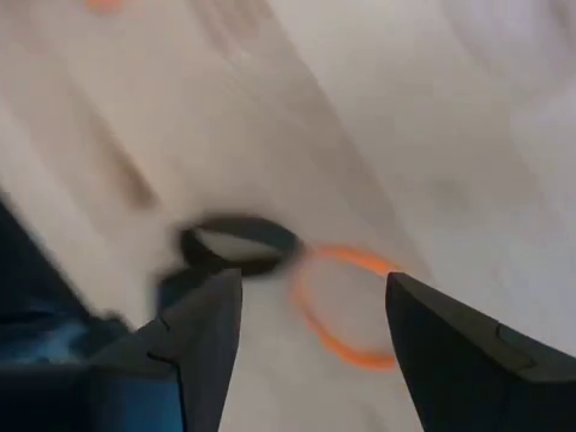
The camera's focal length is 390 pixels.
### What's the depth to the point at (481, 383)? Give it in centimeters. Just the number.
6.5

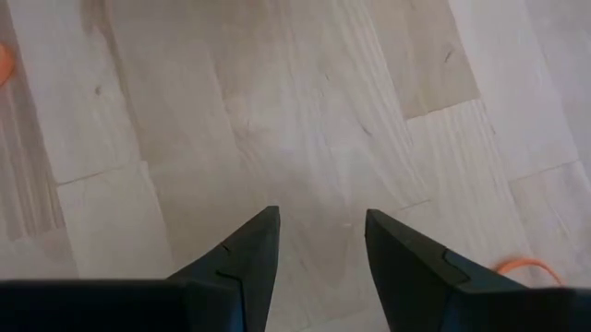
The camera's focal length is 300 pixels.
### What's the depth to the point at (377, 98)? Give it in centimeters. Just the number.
16.7

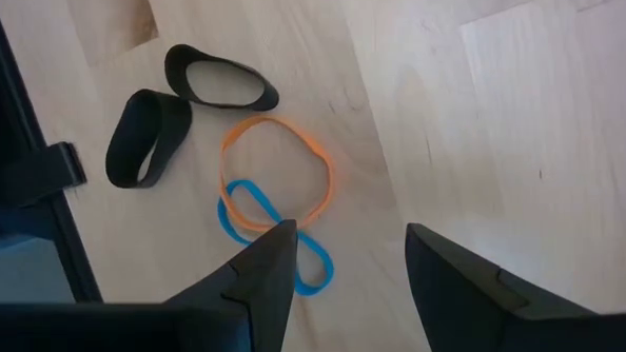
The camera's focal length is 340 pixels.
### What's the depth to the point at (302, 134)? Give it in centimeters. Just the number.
16.9

